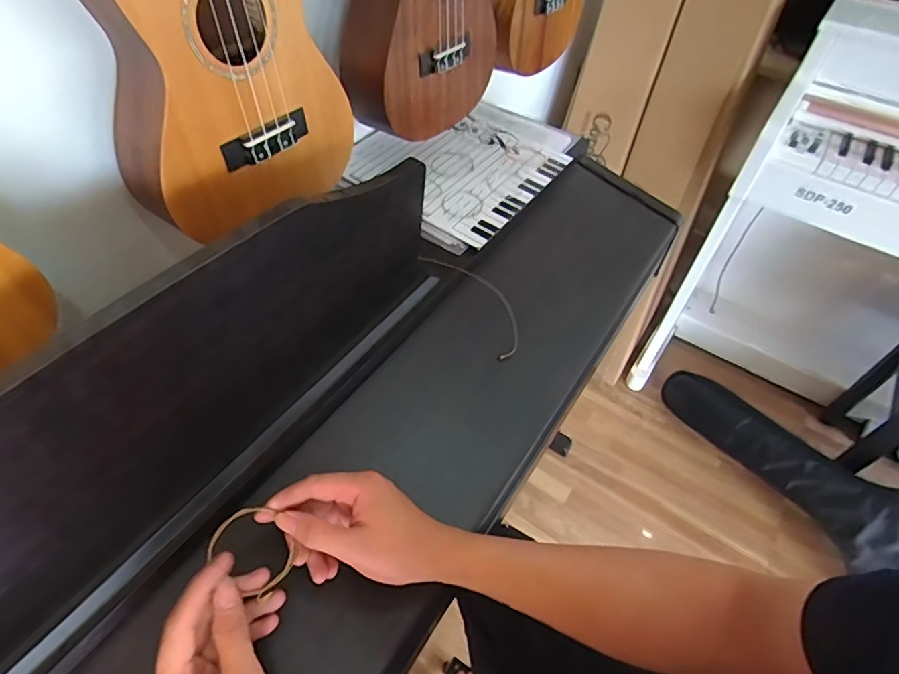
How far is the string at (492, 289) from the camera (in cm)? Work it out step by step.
Opposite edges: (424, 256), (506, 360)
Physical size ~ 15.0 cm
Apparent size = sqrt((506 - 424)**2 + (360 - 256)**2) = 132 px
Focal length ~ 500 px
Depth = focal length * physical size / apparent size = 500 * 15.0 / 132 = 56.8 cm
